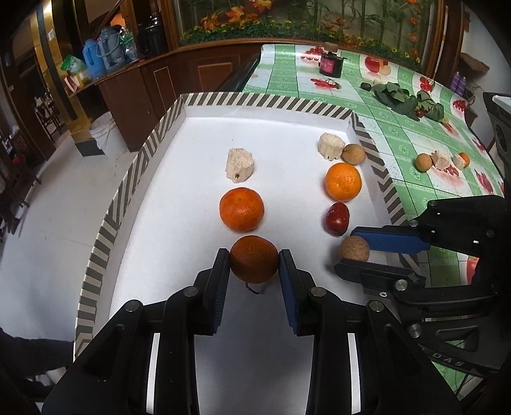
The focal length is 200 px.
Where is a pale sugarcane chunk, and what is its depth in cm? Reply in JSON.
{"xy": [240, 165], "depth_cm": 16.4}
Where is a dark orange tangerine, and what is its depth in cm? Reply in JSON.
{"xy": [254, 259], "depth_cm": 10.9}
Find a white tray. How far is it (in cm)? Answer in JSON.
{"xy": [198, 153], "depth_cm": 19.7}
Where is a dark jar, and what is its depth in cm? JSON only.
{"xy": [331, 64], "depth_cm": 35.2}
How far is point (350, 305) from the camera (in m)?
0.071
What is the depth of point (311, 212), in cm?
16.2
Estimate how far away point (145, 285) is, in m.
0.121
